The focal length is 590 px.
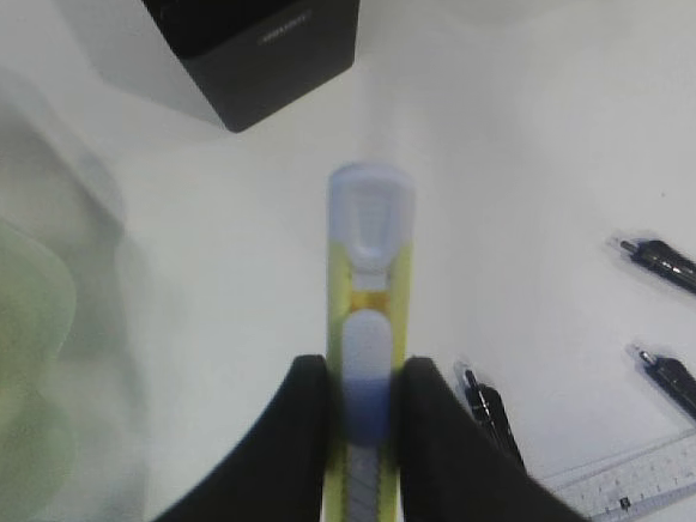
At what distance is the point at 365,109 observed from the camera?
29.7 centimetres

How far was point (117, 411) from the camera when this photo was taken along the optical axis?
0.293 meters

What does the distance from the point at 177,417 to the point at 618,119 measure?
268 mm

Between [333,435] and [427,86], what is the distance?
228mm

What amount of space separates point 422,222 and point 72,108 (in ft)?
0.599

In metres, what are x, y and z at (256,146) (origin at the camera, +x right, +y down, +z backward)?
(-0.046, -0.058, -0.295)

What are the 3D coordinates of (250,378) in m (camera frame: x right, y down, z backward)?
(-0.048, 0.058, -0.294)

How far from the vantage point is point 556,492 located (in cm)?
29.8

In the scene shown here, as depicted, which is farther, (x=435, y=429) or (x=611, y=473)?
(x=611, y=473)

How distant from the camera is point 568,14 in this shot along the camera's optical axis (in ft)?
0.985

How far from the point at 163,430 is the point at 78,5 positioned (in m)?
0.214

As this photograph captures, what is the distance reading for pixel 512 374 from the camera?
0.298 metres

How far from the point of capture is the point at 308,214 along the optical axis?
0.296m

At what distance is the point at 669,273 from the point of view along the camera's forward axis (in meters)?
0.297

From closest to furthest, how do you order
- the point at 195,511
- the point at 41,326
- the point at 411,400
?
the point at 195,511, the point at 411,400, the point at 41,326

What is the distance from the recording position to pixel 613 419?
29.9cm

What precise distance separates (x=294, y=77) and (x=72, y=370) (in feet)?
0.581

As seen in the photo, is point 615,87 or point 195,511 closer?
point 195,511

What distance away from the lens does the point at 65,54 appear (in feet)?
0.960

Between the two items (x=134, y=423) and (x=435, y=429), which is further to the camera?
(x=134, y=423)

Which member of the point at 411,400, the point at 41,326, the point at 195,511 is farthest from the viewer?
the point at 41,326

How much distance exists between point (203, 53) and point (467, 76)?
150 millimetres

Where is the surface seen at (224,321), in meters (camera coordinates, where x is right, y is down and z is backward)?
(-0.061, 0.030, -0.294)
